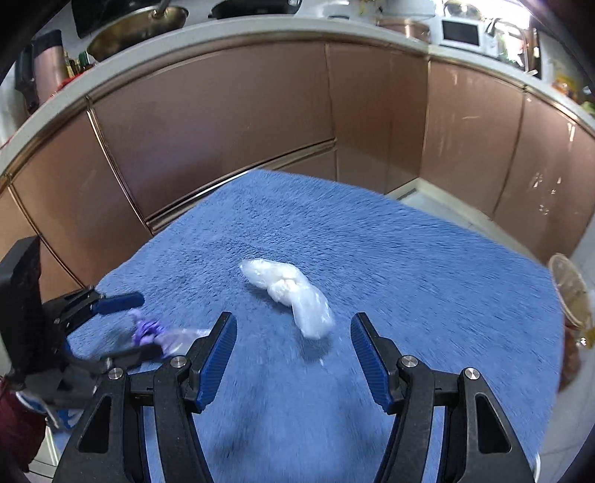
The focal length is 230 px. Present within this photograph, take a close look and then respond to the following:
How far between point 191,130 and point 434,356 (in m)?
0.54

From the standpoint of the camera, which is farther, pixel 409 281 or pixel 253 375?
pixel 409 281

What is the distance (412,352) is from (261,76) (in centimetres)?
56.6

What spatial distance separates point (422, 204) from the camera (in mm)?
1003

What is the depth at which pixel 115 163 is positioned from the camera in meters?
0.33

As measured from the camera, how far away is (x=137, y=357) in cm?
13.4

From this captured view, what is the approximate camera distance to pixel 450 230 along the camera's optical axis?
9.41 inches

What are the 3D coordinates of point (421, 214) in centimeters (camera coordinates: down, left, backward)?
(-5.8, -16.8, -26.6)

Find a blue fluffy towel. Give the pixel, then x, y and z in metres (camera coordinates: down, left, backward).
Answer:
(427, 268), at (0.010, -0.142, -0.214)

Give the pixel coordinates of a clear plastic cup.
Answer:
(571, 293)

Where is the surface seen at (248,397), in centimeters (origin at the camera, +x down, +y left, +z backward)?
(11.3, 3.7, -15.9)

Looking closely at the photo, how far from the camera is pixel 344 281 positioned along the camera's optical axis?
22.2 centimetres

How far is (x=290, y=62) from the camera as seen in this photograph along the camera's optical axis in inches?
15.61

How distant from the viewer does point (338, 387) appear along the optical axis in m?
0.16

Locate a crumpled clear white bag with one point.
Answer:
(290, 293)

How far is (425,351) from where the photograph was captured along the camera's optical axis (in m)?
0.16

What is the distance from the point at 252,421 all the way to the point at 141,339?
0.13 m

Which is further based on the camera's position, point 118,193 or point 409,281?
point 118,193

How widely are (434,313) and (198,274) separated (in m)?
0.26

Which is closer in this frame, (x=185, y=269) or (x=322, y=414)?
(x=322, y=414)
